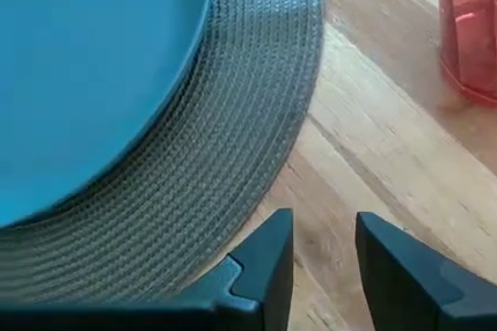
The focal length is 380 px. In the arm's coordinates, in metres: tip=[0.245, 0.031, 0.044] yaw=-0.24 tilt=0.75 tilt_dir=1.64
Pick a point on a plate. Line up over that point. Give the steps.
Plate: at (61, 31)
Going straight down, the gripper lands at: (353, 249)
Error right in the picture ≈ -0.190 m
Error up in the picture ≈ 0.153 m
Picture right, in the arm's axes = (cos(yaw), sin(yaw)) = (cos(-0.24), sin(-0.24)) = (0.971, -0.238)
Picture up, in the arm's axes = (-sin(yaw), cos(yaw)) = (0.238, 0.971)
Move = error right · picture right + error up · picture up = -0.190 · (0.971, -0.238) + 0.153 · (0.238, 0.971) = (-0.148, 0.194) m
New position = tip + move = (0.245, 0.031) + (-0.148, 0.194) = (0.097, 0.225) m
Distance to move = √((-0.148)² + 0.194²) = 0.244 m
Lined up already (within 0.02 m)? 0.244 ≥ 0.02, so no
